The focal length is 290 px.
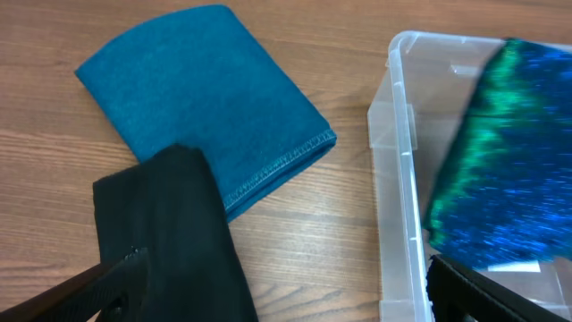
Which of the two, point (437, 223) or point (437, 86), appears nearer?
point (437, 223)

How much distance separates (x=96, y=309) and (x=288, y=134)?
301 millimetres

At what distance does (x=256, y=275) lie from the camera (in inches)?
14.03

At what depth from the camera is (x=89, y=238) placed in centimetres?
35.5

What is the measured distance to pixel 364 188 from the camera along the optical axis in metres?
0.406

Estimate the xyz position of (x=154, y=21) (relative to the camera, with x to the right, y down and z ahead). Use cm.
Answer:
(-17.8, -18.8, 38.5)

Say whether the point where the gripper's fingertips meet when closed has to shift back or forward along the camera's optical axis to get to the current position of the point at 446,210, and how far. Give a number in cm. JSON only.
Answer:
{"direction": "forward", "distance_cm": 17.1}

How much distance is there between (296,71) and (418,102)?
193 millimetres

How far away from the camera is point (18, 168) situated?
1.236 ft

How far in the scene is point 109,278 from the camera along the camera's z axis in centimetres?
7.5

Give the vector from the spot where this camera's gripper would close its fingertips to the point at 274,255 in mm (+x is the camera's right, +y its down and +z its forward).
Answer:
(-15, 84, 271)

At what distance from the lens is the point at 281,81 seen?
15.32 inches

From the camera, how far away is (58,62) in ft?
1.431

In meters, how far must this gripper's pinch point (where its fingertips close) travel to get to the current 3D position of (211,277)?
0.235

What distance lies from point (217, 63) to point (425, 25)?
386mm

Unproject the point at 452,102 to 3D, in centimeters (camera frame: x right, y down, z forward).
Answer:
(24.1, -8.6, 41.9)

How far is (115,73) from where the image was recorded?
0.371m

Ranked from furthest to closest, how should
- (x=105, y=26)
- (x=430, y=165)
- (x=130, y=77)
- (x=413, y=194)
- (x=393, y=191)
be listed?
1. (x=105, y=26)
2. (x=430, y=165)
3. (x=130, y=77)
4. (x=393, y=191)
5. (x=413, y=194)

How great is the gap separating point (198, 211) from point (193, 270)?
0.199 feet

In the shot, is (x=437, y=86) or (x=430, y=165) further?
(x=430, y=165)

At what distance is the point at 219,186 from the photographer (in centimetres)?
34.2

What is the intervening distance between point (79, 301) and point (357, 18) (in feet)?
1.835

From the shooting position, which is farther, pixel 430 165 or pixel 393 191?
pixel 430 165

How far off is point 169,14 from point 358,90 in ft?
0.971

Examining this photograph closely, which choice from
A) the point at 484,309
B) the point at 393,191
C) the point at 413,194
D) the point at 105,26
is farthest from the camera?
the point at 105,26

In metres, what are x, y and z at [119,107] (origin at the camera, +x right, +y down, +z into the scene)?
(-0.213, -0.068, 0.366)

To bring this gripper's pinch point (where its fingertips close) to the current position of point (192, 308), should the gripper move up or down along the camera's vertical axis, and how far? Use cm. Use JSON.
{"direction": "down", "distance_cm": 11.6}
